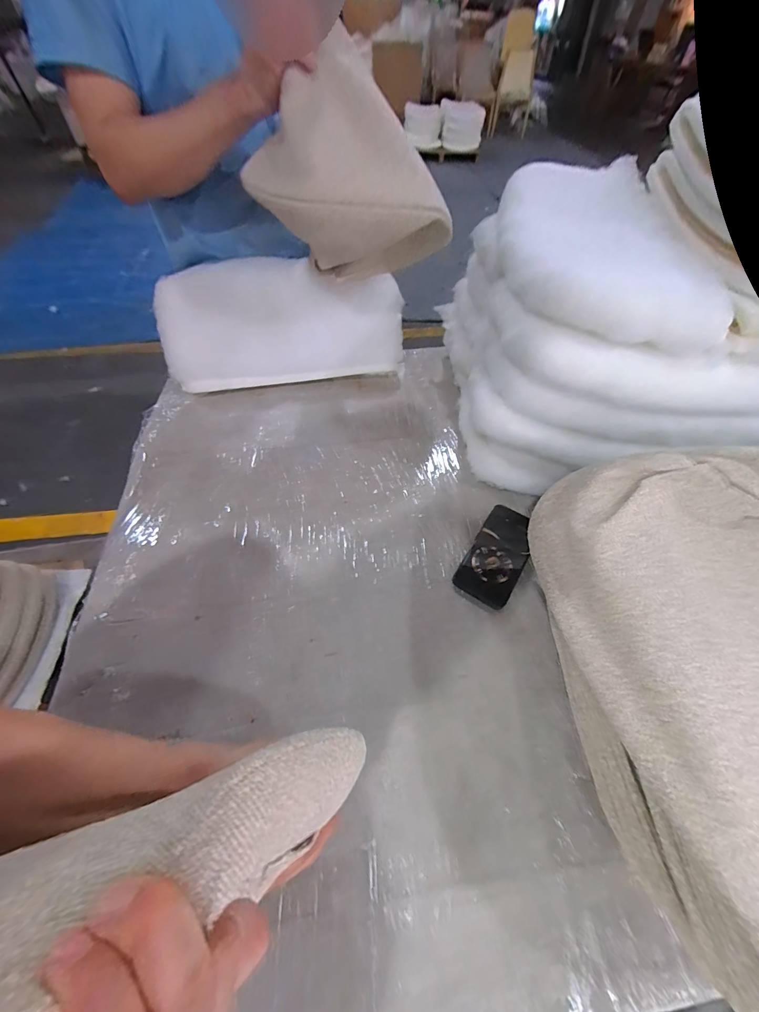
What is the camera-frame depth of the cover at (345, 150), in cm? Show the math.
Edges: (288, 70), (401, 269)
Real size across the line of sight ≈ 33.7 cm
Size in pixels = √((401 - 288)² + (269 - 70)²) = 229 px
Focal length ≈ 360 px
Distance from the camera = focal length × real size / size in pixels = 360 × 33.7 / 229 = 53.0 cm
